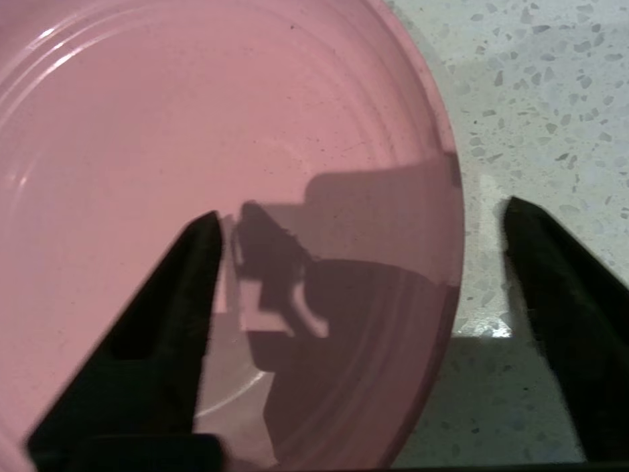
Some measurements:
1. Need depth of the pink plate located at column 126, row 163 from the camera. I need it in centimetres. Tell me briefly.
16 centimetres, roughly.
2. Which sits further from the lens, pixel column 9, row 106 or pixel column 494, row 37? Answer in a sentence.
The farther one is pixel column 9, row 106.
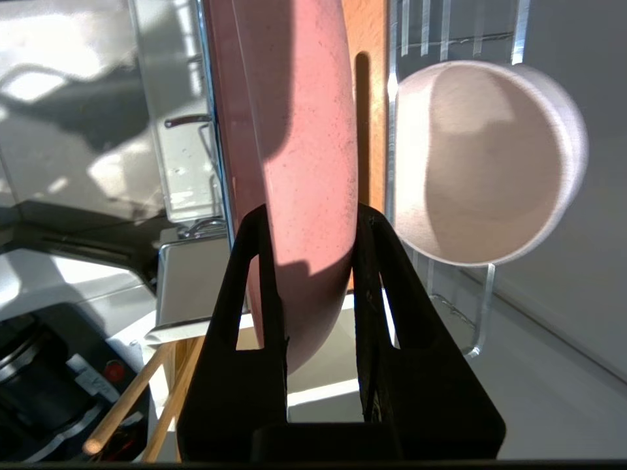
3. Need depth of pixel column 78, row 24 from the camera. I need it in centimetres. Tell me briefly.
62 centimetres, roughly.
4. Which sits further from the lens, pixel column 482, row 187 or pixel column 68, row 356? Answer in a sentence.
The farther one is pixel column 68, row 356.
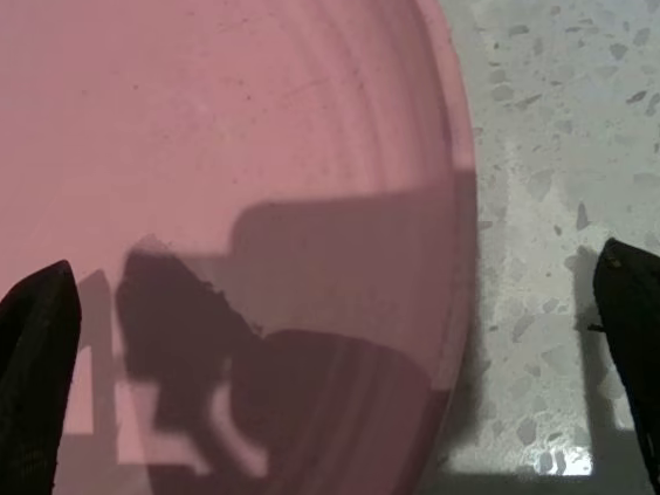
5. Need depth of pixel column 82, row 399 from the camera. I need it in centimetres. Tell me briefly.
15 centimetres, roughly.
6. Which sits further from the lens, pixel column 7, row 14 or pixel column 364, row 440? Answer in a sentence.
The farther one is pixel column 7, row 14.
